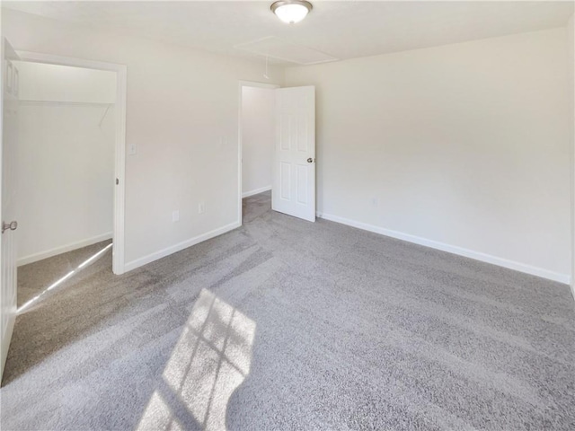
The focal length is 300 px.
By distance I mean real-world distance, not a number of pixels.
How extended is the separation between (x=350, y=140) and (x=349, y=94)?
0.63 m

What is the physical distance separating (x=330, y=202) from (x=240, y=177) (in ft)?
4.81

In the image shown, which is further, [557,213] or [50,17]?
[557,213]

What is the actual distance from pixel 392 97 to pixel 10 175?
3898 millimetres

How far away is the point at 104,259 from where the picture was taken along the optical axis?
3422 mm

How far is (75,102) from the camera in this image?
11.3 ft

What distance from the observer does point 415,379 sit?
5.94 ft

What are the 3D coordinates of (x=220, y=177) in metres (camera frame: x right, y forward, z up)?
(-0.91, 4.15, 0.52)

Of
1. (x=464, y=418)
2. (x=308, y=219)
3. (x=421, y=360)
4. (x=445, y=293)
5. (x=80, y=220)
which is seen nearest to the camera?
(x=464, y=418)

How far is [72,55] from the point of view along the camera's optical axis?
2.57m

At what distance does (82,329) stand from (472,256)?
3.88m

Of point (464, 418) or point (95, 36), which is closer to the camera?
point (464, 418)

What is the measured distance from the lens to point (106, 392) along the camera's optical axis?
1.69m

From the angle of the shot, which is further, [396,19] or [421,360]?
[396,19]

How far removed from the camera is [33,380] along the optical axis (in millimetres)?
1769

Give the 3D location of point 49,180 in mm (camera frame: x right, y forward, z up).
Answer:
(-2644, 3393, 385)

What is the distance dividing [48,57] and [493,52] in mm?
4076

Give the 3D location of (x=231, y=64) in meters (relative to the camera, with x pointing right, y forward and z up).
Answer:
(-0.73, 3.99, 1.98)

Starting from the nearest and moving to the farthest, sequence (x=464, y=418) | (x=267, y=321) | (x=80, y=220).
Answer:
(x=464, y=418) < (x=267, y=321) < (x=80, y=220)

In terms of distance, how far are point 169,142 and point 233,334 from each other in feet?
7.45

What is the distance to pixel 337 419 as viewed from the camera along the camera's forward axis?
1.55m

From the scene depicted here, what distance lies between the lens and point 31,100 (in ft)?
10.2

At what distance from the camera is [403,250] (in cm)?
378
